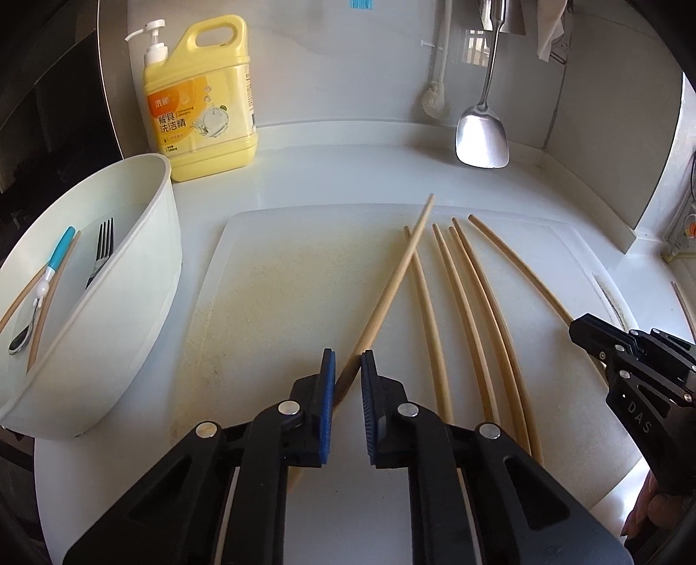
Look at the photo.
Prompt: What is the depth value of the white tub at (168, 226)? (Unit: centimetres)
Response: Depth: 14.0 cm.

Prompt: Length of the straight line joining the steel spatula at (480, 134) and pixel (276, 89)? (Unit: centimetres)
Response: Close to 29.8 cm.

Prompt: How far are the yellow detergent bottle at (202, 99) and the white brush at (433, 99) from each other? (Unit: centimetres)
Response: Looks like 31.9 cm.

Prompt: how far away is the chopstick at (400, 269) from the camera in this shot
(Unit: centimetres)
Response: The camera is 17.2 cm from the chopstick at (400, 269).

